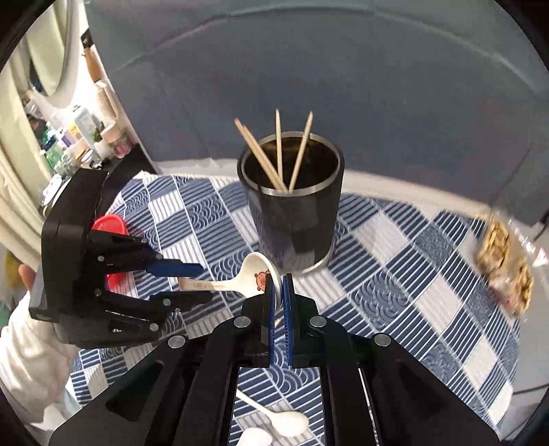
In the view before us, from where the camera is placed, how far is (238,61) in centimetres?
25.8

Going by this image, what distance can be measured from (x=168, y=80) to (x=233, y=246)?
0.356 meters

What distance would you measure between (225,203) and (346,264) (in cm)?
24.4

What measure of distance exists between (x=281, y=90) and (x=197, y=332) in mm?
393

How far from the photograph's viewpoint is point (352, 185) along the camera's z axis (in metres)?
0.380

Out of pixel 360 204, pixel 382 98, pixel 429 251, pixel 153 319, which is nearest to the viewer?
pixel 153 319

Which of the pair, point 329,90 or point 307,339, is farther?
point 329,90

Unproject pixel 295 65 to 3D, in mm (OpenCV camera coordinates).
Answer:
(33, -243, 245)

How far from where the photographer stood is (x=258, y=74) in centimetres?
27.3

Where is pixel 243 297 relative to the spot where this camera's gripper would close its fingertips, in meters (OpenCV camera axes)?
(-0.043, 0.062, 0.157)

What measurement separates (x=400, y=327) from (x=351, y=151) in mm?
304

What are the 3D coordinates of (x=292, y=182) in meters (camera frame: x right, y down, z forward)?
(0.021, -0.051, 0.233)

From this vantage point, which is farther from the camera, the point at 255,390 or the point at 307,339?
the point at 255,390

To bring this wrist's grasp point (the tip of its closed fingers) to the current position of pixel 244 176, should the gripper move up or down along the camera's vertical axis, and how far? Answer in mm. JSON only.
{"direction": "up", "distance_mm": 84}

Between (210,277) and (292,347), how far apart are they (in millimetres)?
263

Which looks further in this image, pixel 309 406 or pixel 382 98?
pixel 382 98

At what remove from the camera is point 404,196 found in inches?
13.81

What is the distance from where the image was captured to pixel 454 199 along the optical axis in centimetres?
32.4

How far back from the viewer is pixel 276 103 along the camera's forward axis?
0.313 m

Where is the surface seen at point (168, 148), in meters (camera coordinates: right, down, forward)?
(-0.277, -0.211, 0.479)

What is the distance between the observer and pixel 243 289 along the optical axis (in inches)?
5.87

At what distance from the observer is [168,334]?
26.1 centimetres

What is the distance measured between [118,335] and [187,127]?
0.436 meters

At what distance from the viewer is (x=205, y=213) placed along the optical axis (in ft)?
1.261

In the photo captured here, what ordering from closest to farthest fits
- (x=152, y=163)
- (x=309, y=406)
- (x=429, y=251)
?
(x=309, y=406) < (x=429, y=251) < (x=152, y=163)

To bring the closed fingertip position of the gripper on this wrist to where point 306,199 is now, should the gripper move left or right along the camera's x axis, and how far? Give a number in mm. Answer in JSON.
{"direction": "right", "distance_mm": 26}

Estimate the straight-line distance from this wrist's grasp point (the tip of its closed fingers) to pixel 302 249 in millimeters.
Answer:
116
